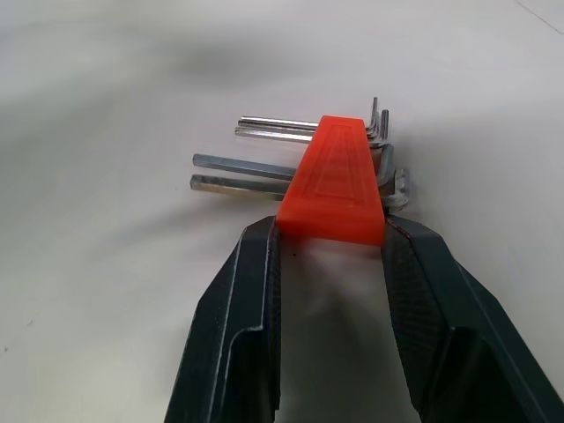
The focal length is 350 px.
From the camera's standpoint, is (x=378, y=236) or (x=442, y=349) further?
(x=378, y=236)

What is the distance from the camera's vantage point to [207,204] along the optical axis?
0.108m

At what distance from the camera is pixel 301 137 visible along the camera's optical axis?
0.124 metres

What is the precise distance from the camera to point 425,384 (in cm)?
6.4

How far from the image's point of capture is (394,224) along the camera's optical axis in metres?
0.084

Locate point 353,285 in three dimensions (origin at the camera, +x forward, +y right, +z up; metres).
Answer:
(0.096, 0.020, -0.020)

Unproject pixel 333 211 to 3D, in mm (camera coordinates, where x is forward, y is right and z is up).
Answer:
(88, 13, 0)

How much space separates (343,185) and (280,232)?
0.021 m

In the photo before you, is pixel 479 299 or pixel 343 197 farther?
pixel 343 197

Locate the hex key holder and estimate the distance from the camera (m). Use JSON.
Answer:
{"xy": [335, 181], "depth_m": 0.095}

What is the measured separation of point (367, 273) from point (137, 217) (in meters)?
0.069

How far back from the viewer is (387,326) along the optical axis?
0.088 meters

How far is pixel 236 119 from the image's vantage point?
12.9cm

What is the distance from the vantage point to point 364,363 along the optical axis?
8.1cm

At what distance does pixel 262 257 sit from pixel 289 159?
0.055m

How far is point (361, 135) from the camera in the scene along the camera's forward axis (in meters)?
0.109

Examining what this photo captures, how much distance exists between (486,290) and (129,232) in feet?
0.299
